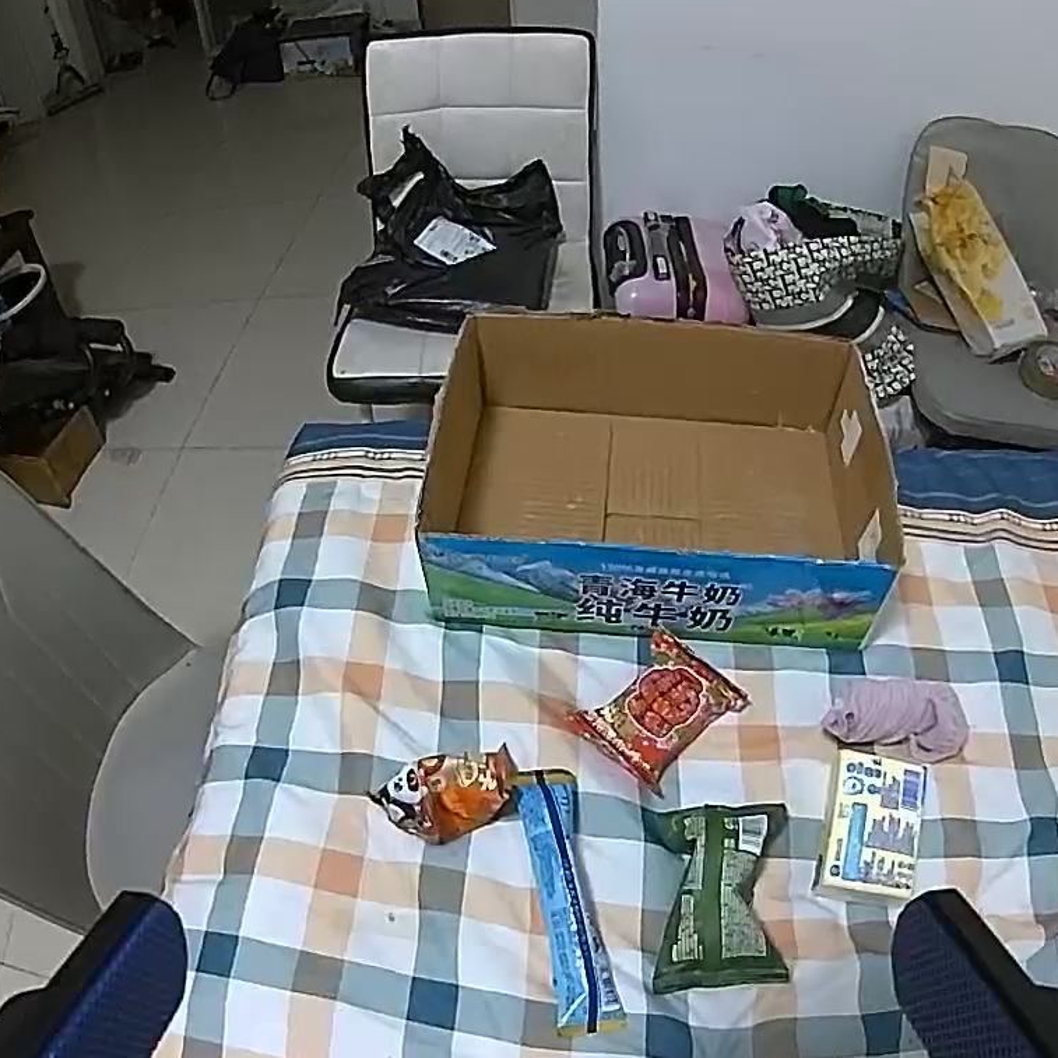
Query: Locate a lilac cloth and estimate the distance from the camera (metres).
Result: (902, 719), 0.59 metres
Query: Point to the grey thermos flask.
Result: no grey thermos flask in this image
Query: Give a pixel on a grey chair, and its distance along the optical axis in metres.
Result: (1054, 196), 1.20 metres
Query: What's the distance from my viewpoint to the blue stick pack located at (569, 904)? No need to be exact.
Result: 0.50 metres
